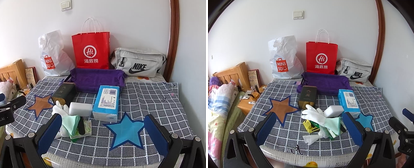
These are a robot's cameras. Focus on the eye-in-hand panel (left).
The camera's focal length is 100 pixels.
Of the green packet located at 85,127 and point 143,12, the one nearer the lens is the green packet located at 85,127.
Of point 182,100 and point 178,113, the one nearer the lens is point 178,113.
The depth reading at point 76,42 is 57.0 centimeters.
